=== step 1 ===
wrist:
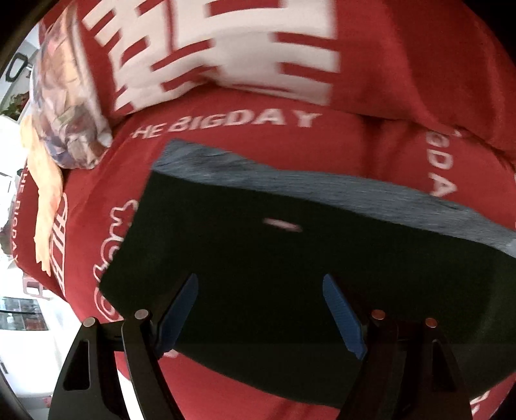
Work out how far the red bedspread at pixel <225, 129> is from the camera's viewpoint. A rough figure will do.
Maybe 22 cm.
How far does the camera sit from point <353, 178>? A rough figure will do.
Its depth is about 14 cm.
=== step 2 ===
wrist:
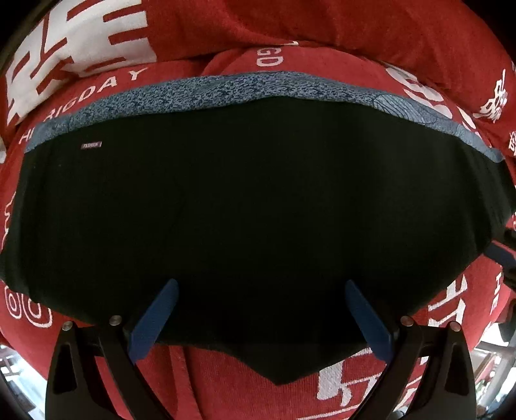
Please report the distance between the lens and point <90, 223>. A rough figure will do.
It's 11 cm away.
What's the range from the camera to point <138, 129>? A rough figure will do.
12 cm or so.
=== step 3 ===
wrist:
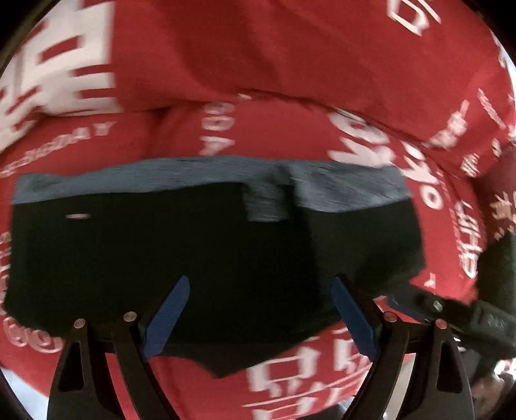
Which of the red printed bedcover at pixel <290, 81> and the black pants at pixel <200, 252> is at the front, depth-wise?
The black pants is nearer.
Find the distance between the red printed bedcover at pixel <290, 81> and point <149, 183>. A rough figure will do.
It's about 23 cm.
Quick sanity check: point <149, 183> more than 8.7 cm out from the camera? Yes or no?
yes
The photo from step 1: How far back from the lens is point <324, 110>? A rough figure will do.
Roughly 21 cm.
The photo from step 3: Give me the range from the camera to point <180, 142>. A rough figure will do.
The depth is 22 cm.
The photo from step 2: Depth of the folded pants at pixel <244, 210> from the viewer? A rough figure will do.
12 cm.
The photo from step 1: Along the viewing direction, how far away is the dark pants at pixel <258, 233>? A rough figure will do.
About 15 cm.
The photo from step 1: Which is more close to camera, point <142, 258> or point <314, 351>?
Closer: point <314, 351>
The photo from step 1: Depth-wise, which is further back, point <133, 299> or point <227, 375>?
Point <133, 299> is more distant.
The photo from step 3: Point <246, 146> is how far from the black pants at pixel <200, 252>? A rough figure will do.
I get 14 cm.
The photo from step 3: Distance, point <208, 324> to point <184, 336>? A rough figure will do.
Around 3 cm, point to point.
